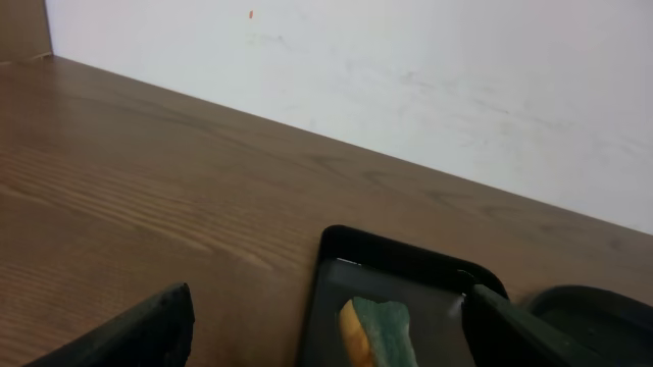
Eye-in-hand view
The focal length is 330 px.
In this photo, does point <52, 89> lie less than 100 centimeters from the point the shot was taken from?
Yes.
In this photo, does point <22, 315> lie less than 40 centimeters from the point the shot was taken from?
Yes.
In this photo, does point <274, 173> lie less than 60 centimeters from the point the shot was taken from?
Yes.
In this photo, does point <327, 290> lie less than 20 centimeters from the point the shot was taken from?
No.
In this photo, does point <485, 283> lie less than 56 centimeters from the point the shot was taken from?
Yes.
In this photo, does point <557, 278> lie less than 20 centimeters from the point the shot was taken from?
No.
